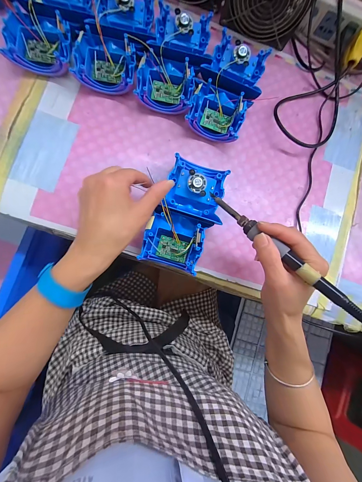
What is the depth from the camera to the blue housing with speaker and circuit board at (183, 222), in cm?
29.9
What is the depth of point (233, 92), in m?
0.30
